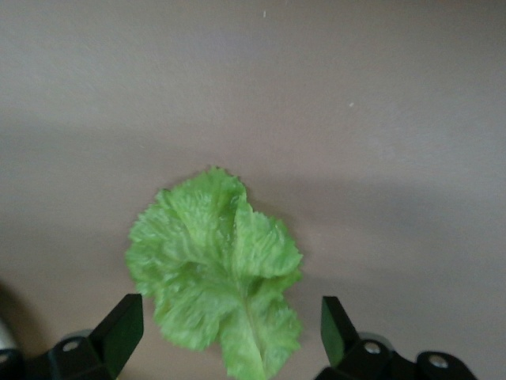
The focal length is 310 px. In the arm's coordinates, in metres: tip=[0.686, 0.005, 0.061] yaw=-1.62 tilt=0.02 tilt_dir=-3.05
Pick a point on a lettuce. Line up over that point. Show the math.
Lettuce: at (217, 263)
Where the gripper would land: (238, 268)
Error right in the picture ~ -0.015 m
Error up in the picture ~ 0.003 m
Picture right, in the arm's axes = (cos(yaw), sin(yaw)) = (cos(-1.62), sin(-1.62)) = (-0.049, -0.999)
Picture up, in the arm's axes = (-sin(yaw), cos(yaw)) = (0.999, -0.049)
Move = error right * picture right + error up * picture up = -0.015 * (-0.049, -0.999) + 0.003 * (0.999, -0.049) = (0.004, 0.015) m
New position = tip + move = (0.686, 0.005) + (0.004, 0.015) = (0.690, 0.020) m
Distance to move = sqrt(0.004**2 + 0.015**2) = 0.016 m
Lined up before moving (within 0.02 m)? 0.016 < 0.02, so yes
